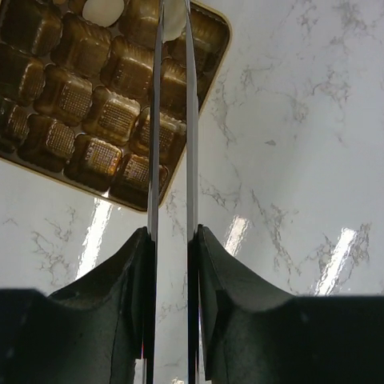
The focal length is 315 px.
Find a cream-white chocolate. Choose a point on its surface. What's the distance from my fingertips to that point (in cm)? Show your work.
Where the fingertips would meet: at (172, 232), depth ≈ 14.9 cm
Cream-white chocolate: at (173, 30), depth ≈ 17.4 cm
Ahead = object depth - fingertip depth = 17.4 - 14.9 = 2.5 cm
Right of the fingertips ≈ 0.0 cm
Down from the fingertips ≈ -10.9 cm
Distance = √(ahead² + right² + down²) = √(2.5² + 0.0² + (-10.9)²) = 11.2 cm
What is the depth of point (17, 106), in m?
0.268
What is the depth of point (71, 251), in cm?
34.4
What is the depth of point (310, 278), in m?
0.366
